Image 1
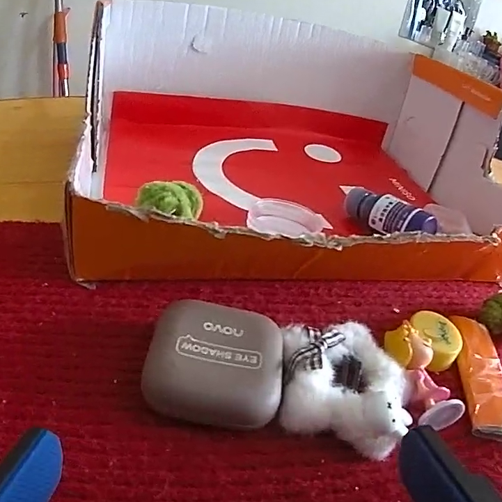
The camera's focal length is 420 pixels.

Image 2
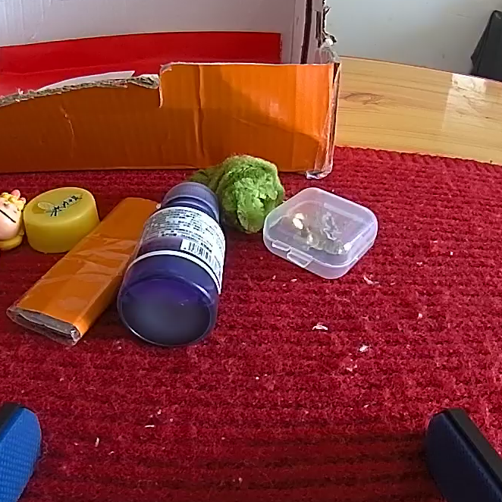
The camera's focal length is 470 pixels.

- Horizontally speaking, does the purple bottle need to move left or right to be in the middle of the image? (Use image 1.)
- Left
